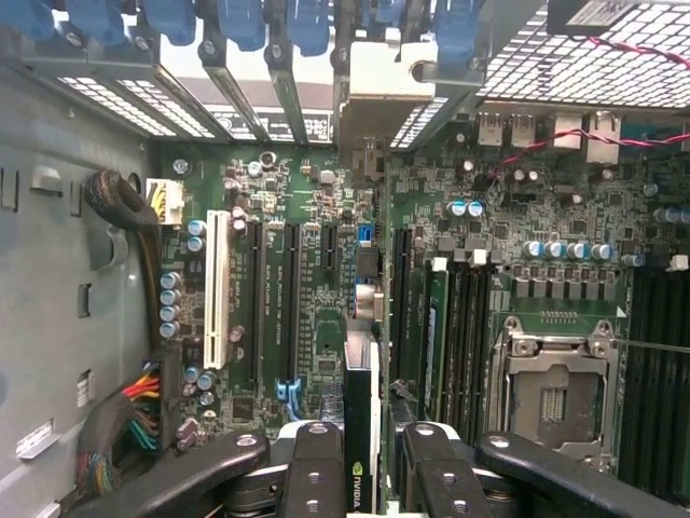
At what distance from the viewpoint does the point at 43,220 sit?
0.503 feet

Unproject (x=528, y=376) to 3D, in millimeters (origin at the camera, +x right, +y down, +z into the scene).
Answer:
(108, 65, 246)

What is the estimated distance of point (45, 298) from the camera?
15.6cm

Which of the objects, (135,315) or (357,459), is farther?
(135,315)

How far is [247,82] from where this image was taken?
0.145 metres

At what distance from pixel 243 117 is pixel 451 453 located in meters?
0.157

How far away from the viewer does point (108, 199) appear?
174mm

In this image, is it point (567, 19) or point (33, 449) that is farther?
point (33, 449)

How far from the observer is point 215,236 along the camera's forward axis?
0.227 m

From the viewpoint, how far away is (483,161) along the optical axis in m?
0.240

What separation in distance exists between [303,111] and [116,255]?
0.356 ft

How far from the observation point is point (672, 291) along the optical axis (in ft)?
0.797

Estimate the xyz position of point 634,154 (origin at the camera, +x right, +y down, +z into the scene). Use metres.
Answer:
(0.168, -0.063, 0.243)

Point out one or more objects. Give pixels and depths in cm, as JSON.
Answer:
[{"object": "gpu", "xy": [362, 414], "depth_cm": 12.1}, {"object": "motherboard", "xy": [322, 324], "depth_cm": 24.4}]

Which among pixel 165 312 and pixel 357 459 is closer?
pixel 357 459

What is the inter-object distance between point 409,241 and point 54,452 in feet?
0.609

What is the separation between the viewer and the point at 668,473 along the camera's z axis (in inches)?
9.93

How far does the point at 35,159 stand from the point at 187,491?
13.0 centimetres
